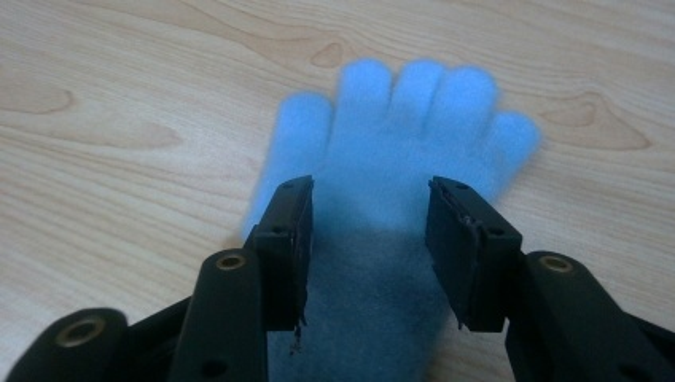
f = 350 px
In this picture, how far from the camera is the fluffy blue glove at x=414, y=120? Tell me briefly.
Roughly 11.0 centimeters from the viewpoint.

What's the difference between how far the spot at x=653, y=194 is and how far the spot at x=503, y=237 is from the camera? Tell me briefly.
by 5.1 centimeters

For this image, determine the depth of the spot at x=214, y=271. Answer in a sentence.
The depth is 6.6 centimeters.

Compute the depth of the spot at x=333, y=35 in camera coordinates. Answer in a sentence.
The camera is 14.9 centimeters from the spot at x=333, y=35.

